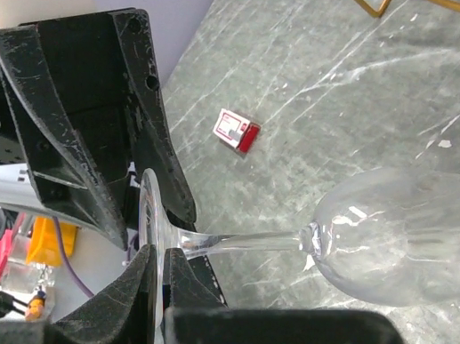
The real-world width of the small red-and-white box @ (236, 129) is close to 38 millimeters.
